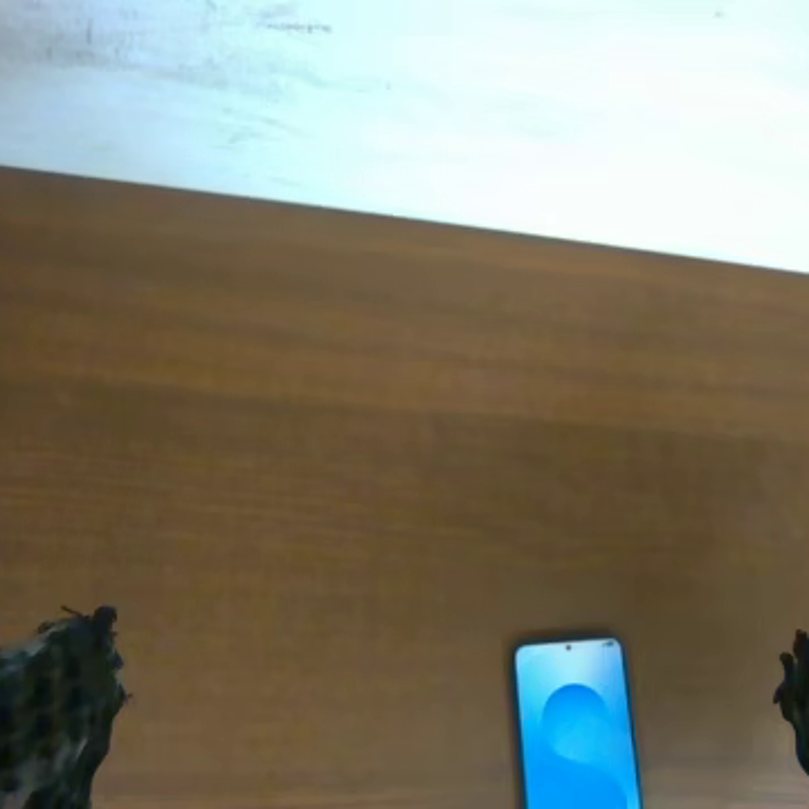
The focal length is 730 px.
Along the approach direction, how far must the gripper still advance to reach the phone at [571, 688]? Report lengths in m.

About 0.272 metres along the axis.

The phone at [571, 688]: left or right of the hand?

Right for the phone at [571, 688].

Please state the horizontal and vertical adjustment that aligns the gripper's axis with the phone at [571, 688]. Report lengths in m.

Move 0.068 metres right and 0.299 metres down.

